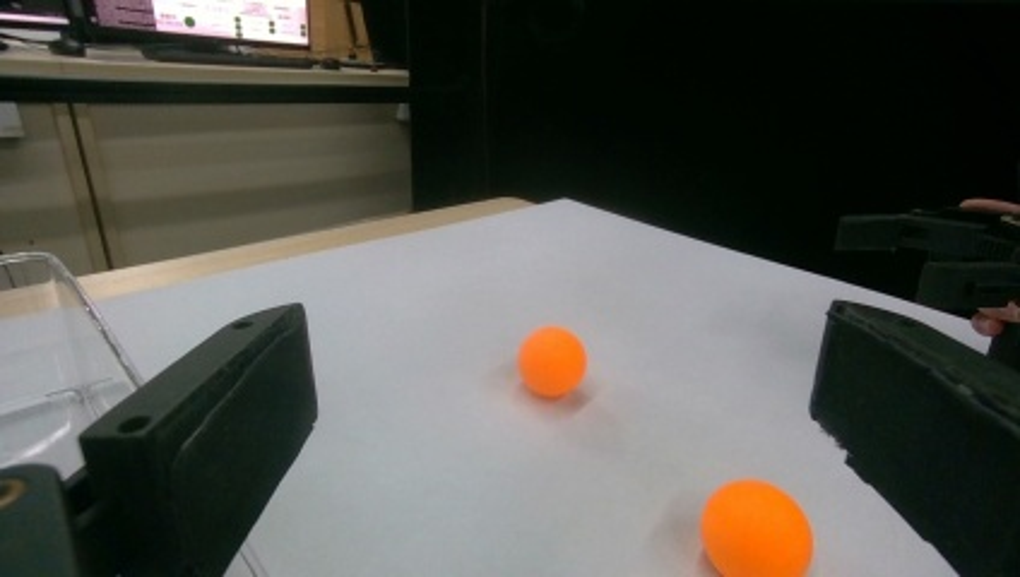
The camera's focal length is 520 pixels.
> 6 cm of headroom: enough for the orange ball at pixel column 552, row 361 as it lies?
Yes
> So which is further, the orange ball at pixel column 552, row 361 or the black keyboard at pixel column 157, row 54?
The black keyboard
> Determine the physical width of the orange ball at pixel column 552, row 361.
~3.8 cm
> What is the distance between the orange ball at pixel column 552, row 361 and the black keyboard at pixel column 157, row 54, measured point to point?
~165.6 cm
